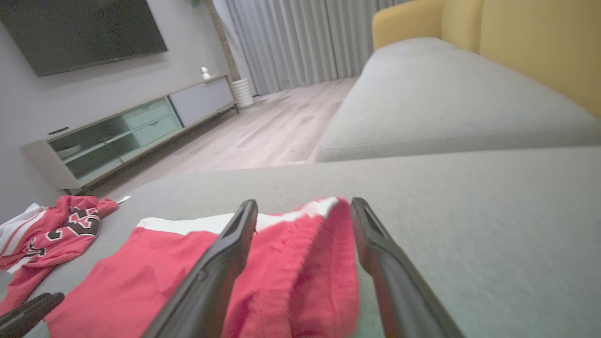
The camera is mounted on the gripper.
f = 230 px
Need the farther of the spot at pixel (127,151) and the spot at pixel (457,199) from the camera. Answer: spot at pixel (127,151)
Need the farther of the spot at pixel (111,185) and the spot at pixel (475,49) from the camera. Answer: spot at pixel (111,185)
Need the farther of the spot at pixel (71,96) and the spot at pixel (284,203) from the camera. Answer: spot at pixel (71,96)
